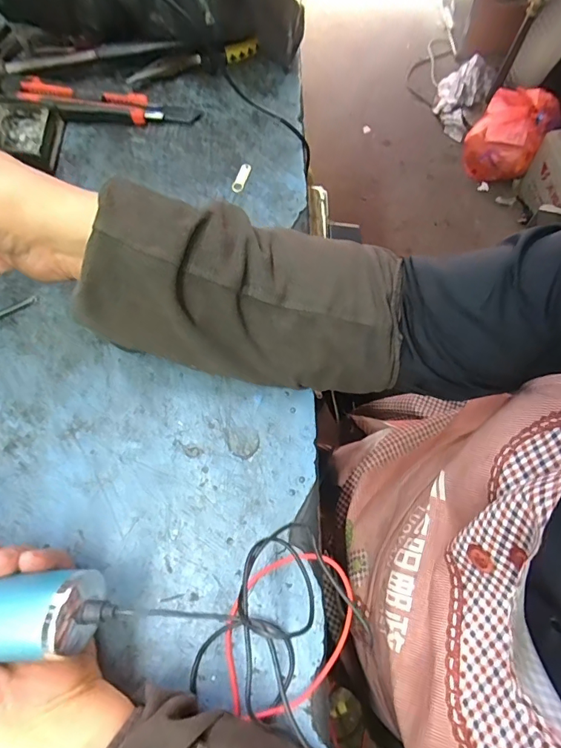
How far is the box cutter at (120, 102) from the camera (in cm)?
44.5
